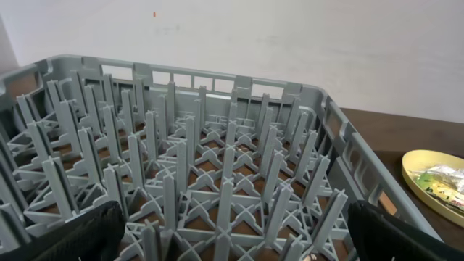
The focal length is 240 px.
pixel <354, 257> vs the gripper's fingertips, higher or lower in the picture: lower
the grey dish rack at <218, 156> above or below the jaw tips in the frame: above
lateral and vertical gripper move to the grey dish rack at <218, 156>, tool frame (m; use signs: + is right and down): (-0.024, 0.130)
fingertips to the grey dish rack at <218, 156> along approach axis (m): 0.248
